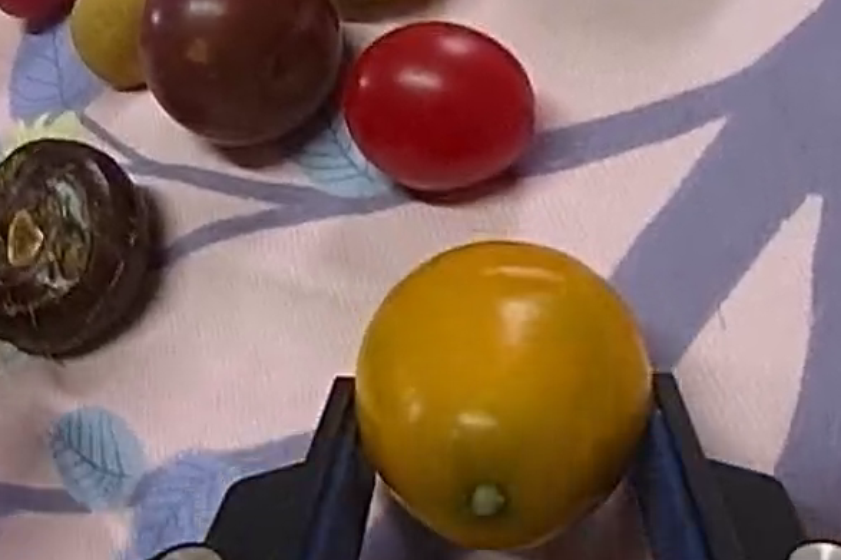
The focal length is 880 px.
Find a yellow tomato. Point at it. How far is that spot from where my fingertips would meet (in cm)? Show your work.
Where the fingertips would meet: pixel (518, 421), depth ≈ 12.9 cm
Yellow tomato: pixel (502, 371), depth ≈ 9.5 cm
Ahead = object depth − fingertip depth = 9.5 − 12.9 = -3.4 cm
Right of the fingertips ≈ -0.2 cm
Down from the fingertips ≈ -1.5 cm
Total distance = √(ahead² + right² + down²) = √((-3.4)² + (-0.2)² + (-1.5)²) = 3.7 cm
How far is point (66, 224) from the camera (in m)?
0.148
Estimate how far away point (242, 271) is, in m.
0.158
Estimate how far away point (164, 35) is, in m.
0.154
